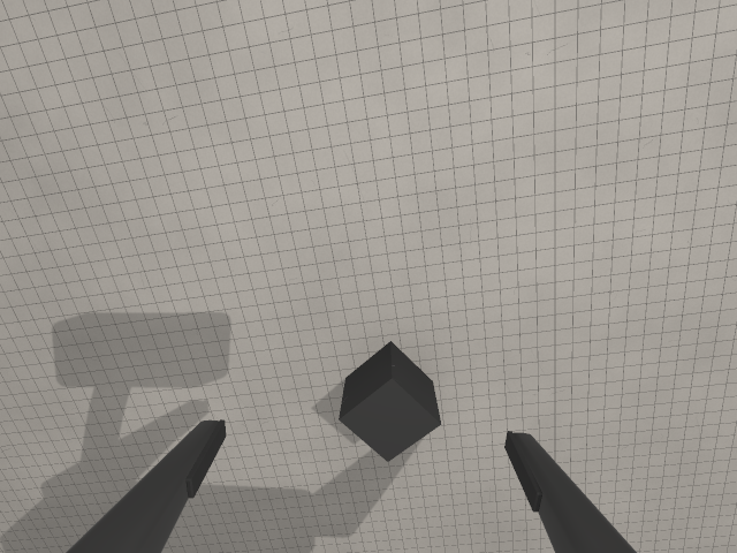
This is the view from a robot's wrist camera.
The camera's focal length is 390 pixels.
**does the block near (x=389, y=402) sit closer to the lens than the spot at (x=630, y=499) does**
Yes.

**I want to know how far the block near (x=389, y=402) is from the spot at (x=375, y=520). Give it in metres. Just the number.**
0.112

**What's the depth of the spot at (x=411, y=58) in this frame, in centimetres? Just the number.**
14.7

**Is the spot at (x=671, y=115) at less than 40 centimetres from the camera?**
Yes.

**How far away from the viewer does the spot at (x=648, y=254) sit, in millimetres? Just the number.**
168

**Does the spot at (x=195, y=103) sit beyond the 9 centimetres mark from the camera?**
Yes.

